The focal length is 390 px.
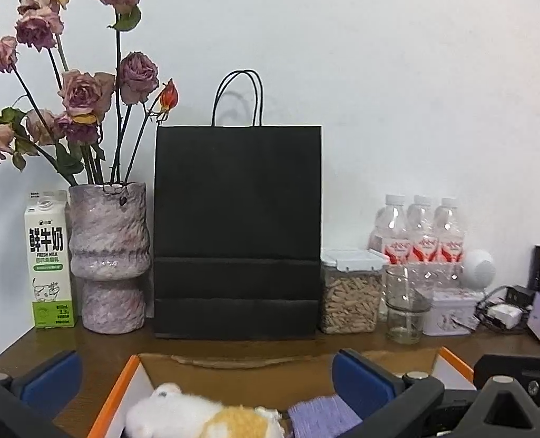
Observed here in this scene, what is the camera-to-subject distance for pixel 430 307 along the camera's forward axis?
605 millimetres

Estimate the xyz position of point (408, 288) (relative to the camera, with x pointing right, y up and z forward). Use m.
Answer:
(0.234, -0.111, 0.622)

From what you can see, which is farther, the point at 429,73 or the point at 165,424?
the point at 429,73

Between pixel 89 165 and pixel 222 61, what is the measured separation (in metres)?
0.302

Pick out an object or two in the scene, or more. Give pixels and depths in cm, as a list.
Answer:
- orange-edged cardboard box [111,404]: 25.8 cm
- brown desk [106,346]: 52.8 cm
- purple cloth [322,422]: 33.2 cm

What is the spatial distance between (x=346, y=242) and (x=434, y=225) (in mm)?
180

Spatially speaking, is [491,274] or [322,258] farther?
[491,274]

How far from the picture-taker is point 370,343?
585 mm

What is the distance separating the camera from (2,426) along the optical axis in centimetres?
6.0

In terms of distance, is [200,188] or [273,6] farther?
[273,6]

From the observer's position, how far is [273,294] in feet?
1.933

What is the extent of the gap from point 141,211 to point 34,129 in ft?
0.750

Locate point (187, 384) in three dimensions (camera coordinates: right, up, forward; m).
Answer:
(-0.079, -0.164, 0.360)

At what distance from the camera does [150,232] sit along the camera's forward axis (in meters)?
0.620

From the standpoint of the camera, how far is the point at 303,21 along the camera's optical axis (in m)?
0.672

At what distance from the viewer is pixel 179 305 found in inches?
22.69

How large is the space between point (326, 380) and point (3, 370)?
41.1cm

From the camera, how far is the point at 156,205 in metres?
0.570
